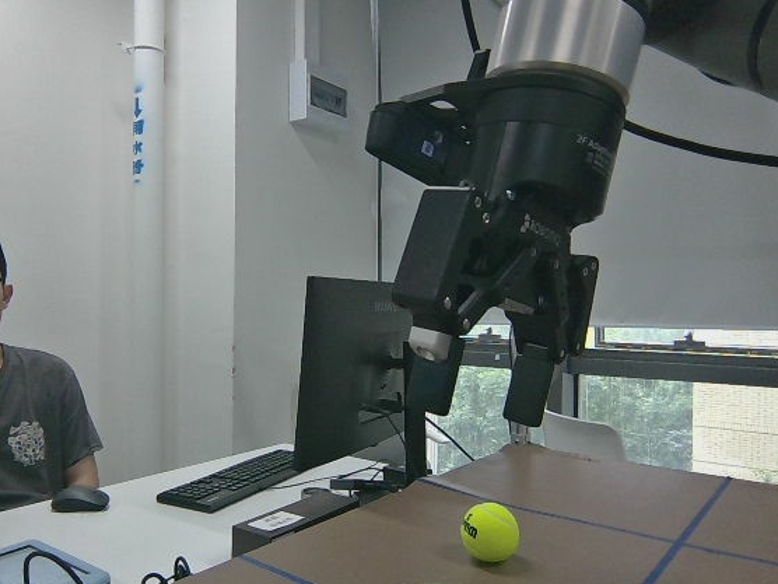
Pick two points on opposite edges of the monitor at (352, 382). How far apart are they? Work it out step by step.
Real size ≈ 31.7 cm
Endpoints: (348, 454), (360, 280)
Size in the image = √((360 − 348)² + (454 − 280)²) = 174 px
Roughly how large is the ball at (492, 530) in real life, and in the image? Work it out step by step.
Real size ≈ 6.9 cm
Endpoints: (470, 553), (510, 512)
Size in the image = √((510 − 470)² + (553 − 512)²) = 57 px
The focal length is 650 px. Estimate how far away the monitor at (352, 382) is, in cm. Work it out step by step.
Distance from the camera = focal length × real size ÷ size in the image = 650 × 31.7 ÷ 174 = 118.4 cm
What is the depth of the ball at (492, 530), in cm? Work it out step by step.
Distance from the camera = focal length × real size ÷ size in the image = 650 × 6.9 ÷ 57 = 78.7 cm
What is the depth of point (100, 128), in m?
2.597
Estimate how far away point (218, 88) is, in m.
2.498
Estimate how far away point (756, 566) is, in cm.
76.5
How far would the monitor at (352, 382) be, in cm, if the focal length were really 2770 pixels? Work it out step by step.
Distance from the camera = focal length × real size ÷ size in the image = 2770 × 31.7 ÷ 174 = 504.6 cm
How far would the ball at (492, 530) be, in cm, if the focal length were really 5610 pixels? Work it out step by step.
Distance from the camera = focal length × real size ÷ size in the image = 5610 × 6.9 ÷ 57 = 679.1 cm
